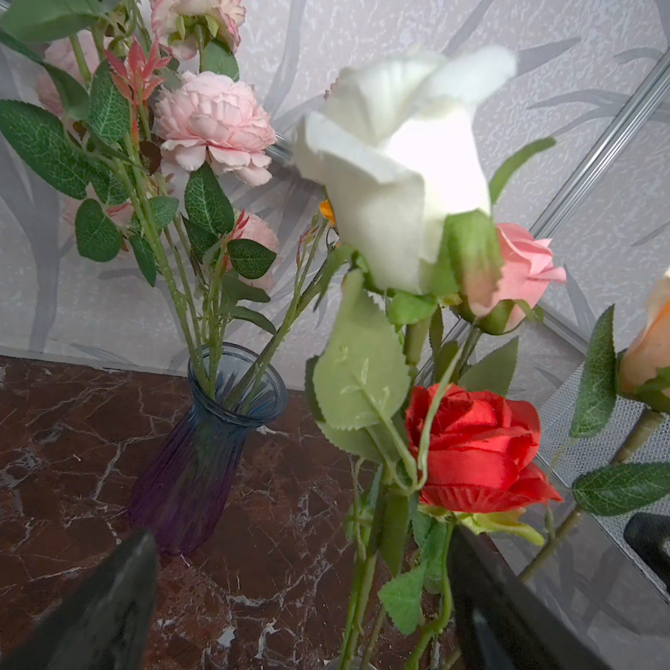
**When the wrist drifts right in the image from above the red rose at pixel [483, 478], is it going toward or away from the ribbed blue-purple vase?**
away from

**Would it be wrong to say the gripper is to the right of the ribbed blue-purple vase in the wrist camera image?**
no

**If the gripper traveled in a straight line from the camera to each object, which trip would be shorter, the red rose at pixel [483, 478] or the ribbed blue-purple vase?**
the red rose

